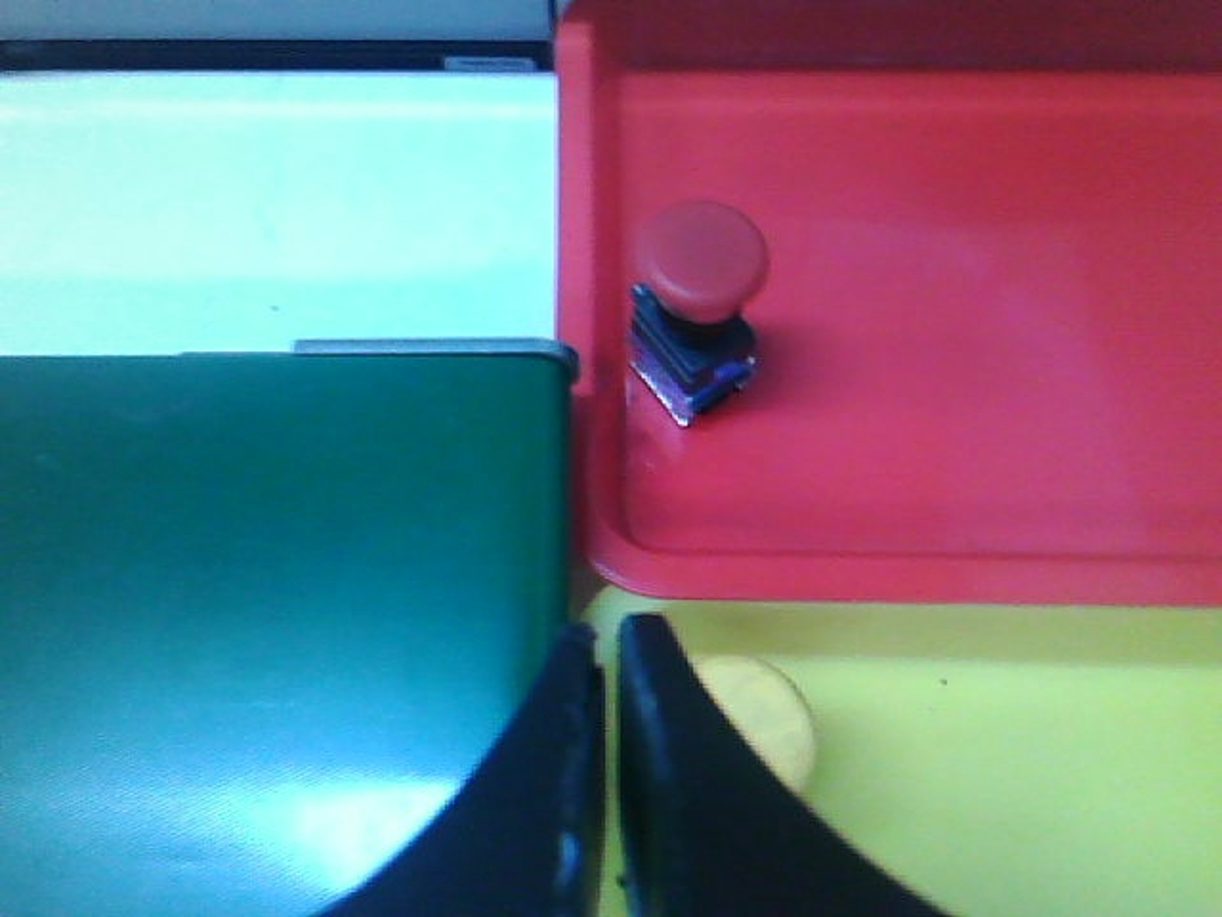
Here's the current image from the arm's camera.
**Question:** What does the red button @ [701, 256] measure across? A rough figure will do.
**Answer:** 4 cm

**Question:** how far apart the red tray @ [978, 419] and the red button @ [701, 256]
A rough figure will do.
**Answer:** 13 cm

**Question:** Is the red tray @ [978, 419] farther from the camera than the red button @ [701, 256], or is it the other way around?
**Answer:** The red tray

